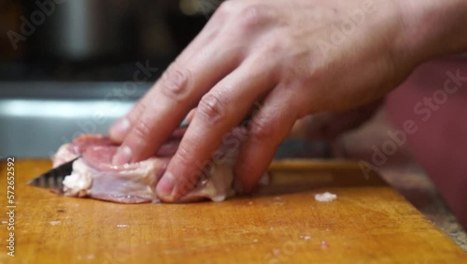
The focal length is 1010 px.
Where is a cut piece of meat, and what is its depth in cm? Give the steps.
Position in the image: (135, 174)
Opposite edges: (53, 165), (233, 178)
Apparent span = √((233 − 53)² + (178 − 165)²) = 180 px
Actual span ≈ 12.5 cm
Depth = focal length × actual span ÷ apparent span = 1010 × 12.5 ÷ 180 = 70.1 cm
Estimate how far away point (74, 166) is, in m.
0.714
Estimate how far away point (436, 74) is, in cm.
87.8
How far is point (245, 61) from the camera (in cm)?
67.5
